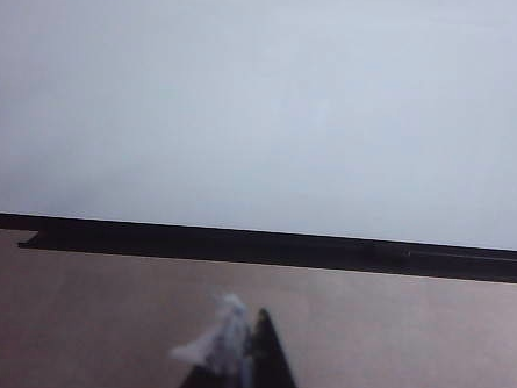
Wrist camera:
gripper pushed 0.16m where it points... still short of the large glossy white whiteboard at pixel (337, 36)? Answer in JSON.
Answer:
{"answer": true}
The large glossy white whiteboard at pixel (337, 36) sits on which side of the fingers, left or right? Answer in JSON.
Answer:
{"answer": "right"}
